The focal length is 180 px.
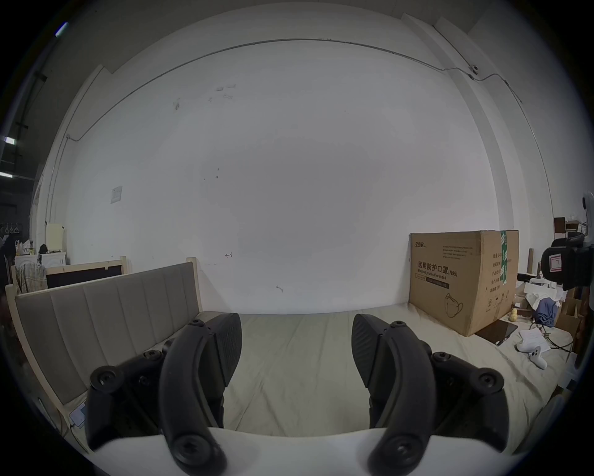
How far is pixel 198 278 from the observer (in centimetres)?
110.3

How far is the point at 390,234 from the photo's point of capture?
109.2cm

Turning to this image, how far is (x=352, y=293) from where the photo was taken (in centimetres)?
109.2

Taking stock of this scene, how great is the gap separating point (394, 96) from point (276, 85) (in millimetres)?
1050

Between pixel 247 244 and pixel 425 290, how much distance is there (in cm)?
118.3

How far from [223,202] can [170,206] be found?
0.476 meters

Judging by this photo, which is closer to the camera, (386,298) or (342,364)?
(342,364)

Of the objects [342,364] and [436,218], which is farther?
[436,218]

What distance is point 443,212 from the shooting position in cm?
107.3

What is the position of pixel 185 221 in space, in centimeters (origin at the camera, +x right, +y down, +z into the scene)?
(-80.4, -12.3, 110.4)

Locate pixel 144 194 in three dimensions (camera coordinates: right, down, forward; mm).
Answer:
(-1307, -378, 1099)

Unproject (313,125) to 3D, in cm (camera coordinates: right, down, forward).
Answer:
(11.5, -81.5, 110.0)

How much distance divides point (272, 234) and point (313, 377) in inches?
32.56

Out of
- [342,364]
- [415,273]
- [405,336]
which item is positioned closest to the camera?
[405,336]

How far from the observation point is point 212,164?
43.55 inches

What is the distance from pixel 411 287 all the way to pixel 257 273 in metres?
1.080

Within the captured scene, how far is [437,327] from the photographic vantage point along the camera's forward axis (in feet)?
2.110

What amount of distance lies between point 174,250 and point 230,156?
2.628 feet

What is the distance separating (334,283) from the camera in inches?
43.09

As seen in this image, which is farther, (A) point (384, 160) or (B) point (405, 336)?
(A) point (384, 160)

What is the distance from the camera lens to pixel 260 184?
1.104 m

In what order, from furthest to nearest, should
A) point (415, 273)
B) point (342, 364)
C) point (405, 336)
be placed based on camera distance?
1. point (415, 273)
2. point (342, 364)
3. point (405, 336)

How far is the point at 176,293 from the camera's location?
82.2 cm
